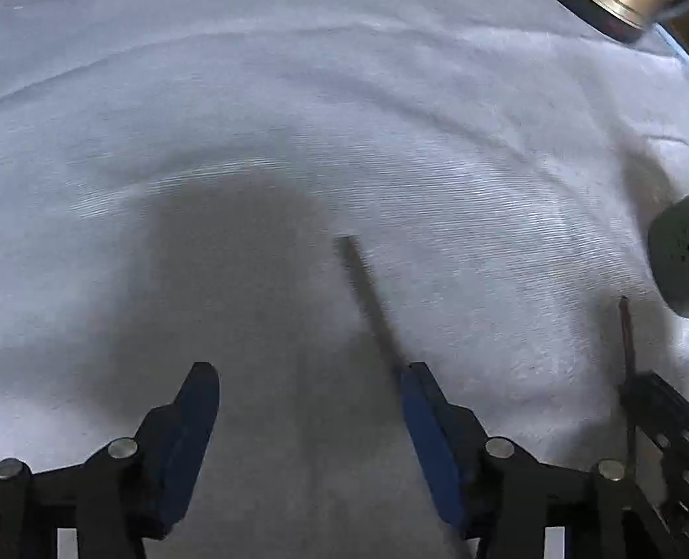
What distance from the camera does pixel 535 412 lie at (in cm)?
16.2

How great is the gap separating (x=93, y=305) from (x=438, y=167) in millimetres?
176

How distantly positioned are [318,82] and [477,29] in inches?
5.50

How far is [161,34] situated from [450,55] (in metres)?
0.19

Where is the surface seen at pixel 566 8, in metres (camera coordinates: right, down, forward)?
(0.229, -0.263, 0.286)

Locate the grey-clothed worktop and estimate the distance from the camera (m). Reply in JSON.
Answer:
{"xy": [241, 94], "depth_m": 0.192}

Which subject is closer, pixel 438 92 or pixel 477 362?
pixel 477 362

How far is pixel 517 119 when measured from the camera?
215 mm

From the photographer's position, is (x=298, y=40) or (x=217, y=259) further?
(x=298, y=40)

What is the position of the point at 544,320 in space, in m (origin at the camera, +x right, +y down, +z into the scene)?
(0.097, 0.020, 0.177)

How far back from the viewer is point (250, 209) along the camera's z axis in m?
0.17

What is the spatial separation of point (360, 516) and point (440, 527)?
0.04 metres

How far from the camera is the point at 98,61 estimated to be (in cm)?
18.9

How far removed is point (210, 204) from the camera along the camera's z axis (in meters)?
0.17

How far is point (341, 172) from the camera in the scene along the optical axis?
18.5 centimetres

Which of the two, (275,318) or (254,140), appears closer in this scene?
(275,318)

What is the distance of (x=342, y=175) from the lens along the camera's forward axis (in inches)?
7.26

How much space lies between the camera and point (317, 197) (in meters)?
0.18
